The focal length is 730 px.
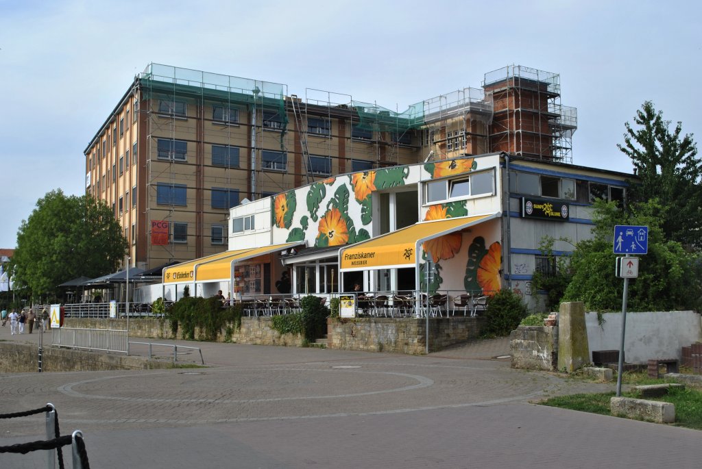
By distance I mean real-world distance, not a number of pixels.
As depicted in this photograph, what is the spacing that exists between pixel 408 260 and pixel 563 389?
10889mm

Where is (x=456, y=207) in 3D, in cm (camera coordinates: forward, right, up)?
(2731, 396, 103)

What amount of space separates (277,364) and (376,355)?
3.54m

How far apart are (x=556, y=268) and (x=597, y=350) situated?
10.7 metres

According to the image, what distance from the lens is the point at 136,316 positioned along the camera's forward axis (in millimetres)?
41156

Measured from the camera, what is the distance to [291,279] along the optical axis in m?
37.4

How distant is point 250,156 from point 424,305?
107ft

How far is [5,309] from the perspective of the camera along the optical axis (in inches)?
3054

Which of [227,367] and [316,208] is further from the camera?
[316,208]

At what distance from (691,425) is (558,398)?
2473mm

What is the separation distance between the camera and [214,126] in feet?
174

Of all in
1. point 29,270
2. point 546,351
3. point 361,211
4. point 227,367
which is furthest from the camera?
point 29,270

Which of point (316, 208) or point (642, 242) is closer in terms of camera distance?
point (642, 242)

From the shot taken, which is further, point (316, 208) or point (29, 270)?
point (29, 270)

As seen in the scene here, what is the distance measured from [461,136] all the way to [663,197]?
27.4 meters

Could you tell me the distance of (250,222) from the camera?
138 ft

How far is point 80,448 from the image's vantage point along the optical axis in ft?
13.4

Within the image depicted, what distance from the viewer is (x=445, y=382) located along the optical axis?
14797 mm

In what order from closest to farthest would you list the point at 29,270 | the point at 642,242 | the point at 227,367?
the point at 642,242 → the point at 227,367 → the point at 29,270

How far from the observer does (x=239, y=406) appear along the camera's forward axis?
1166 centimetres

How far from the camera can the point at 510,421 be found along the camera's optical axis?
9.92m

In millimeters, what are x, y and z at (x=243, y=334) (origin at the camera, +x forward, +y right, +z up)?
(30609, -4552, -4220)

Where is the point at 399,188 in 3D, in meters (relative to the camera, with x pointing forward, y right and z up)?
(30.64, 2.04, 1.94)
